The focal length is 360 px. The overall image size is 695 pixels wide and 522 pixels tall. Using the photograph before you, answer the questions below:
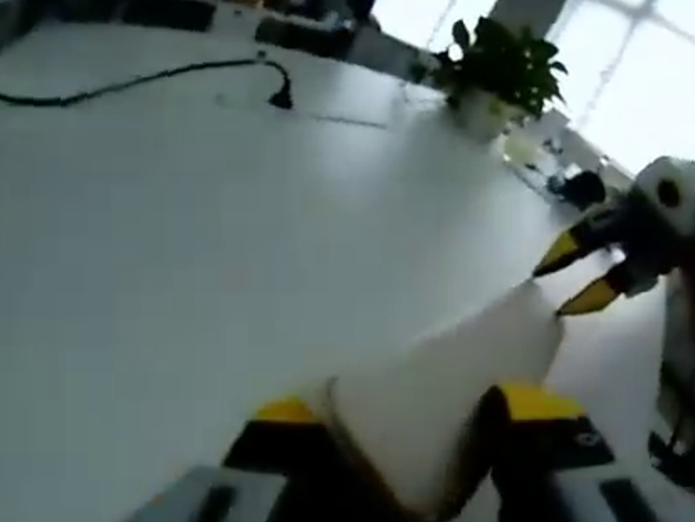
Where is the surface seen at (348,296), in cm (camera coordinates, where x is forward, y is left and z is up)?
(17.3, 0.0, -1.7)

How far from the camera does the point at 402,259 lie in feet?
0.70

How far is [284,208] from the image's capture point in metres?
0.21

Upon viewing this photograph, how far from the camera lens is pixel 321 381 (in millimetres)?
130

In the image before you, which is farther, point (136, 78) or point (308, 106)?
point (308, 106)

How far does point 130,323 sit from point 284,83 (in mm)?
419

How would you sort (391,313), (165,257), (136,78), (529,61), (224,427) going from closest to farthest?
(224,427) → (165,257) → (391,313) → (136,78) → (529,61)

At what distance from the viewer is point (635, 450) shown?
12.7 centimetres

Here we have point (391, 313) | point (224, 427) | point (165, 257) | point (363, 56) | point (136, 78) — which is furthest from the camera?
point (363, 56)

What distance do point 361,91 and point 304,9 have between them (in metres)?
2.81

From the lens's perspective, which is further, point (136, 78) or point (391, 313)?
point (136, 78)

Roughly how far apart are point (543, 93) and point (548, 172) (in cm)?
22.6

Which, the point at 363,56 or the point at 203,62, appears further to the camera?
the point at 363,56

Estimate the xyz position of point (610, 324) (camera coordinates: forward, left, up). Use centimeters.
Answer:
(23.0, -21.5, -5.9)

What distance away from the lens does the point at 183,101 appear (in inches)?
11.56

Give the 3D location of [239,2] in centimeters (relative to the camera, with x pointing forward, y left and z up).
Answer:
(203.5, 93.5, 187.7)

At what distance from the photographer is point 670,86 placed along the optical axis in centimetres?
135.6

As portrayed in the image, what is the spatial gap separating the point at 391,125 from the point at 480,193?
0.18 m

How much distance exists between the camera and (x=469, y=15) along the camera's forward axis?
2.53 meters

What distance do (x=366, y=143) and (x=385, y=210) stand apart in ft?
0.46

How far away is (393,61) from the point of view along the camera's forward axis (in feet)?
8.18

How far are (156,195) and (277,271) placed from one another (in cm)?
8.7

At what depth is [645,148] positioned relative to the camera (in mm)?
1622
